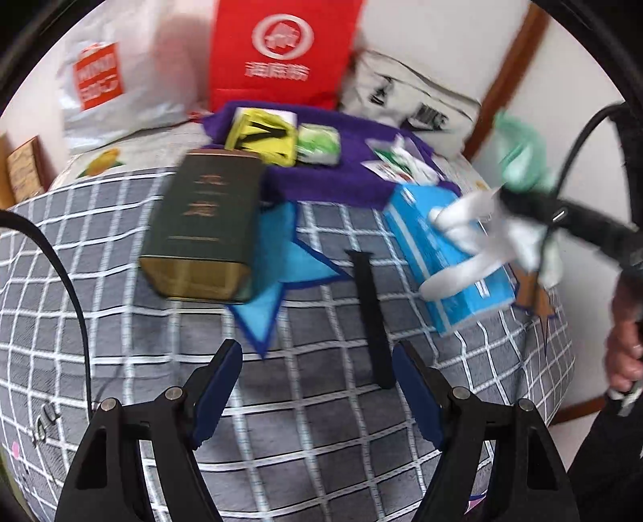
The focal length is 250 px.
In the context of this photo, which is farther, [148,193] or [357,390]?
[148,193]

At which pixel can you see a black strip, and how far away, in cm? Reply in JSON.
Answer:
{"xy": [372, 317], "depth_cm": 20.7}

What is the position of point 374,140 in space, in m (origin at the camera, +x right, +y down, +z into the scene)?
(0.099, -0.242, 0.376)

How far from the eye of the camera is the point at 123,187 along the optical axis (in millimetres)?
196

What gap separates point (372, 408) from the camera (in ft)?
0.545

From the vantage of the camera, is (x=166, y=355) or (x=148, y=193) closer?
(x=166, y=355)

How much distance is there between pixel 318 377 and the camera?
0.169 m

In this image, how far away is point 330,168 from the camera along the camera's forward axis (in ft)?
0.951

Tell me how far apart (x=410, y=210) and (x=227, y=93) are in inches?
14.15

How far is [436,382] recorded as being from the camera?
0.077 m

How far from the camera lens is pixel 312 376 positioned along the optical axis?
169 mm

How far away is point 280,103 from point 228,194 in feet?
0.915

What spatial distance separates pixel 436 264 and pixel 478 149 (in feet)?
2.276

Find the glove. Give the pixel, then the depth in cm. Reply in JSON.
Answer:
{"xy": [502, 225], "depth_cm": 12.1}

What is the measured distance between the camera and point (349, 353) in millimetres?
185

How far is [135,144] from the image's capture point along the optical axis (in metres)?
0.261

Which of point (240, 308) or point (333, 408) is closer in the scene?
point (333, 408)

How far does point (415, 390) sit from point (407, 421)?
115 mm

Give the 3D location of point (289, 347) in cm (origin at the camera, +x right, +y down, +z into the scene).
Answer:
(-2.1, 5.0, 17.6)
